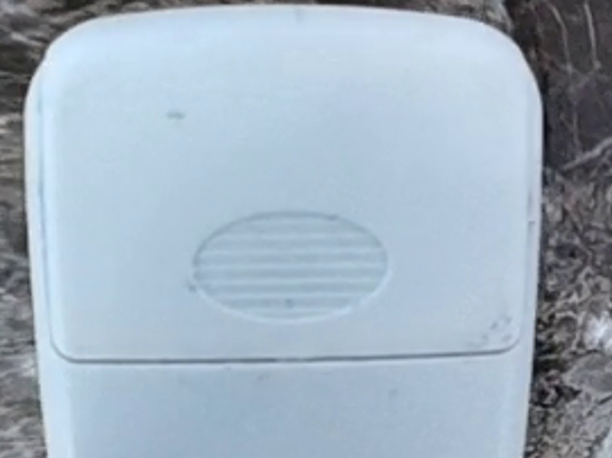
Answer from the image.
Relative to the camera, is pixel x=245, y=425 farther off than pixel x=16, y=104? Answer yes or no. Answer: no
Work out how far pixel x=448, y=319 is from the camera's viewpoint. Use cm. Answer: 7.7 cm
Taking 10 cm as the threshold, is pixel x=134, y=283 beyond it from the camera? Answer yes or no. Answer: no
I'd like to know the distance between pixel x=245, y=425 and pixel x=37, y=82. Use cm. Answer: 4.1 cm
